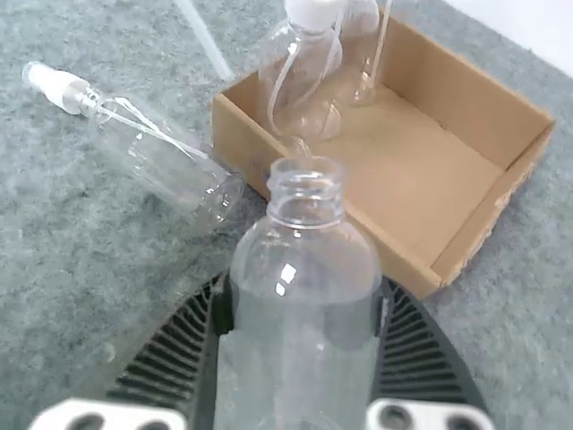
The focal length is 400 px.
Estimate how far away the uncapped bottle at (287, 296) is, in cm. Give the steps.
True span: about 4.4 cm
Edge pixels: (231, 291), (378, 305)
Span in pixels = sqrt((378 - 231)^2 + (305 - 291)^2) = 148 px
Distance = focal length * true span / span in pixels = 400 * 4.4 / 148 = 11.9 cm
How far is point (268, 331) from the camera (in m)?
0.115
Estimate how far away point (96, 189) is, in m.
0.246
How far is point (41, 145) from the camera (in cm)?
25.6
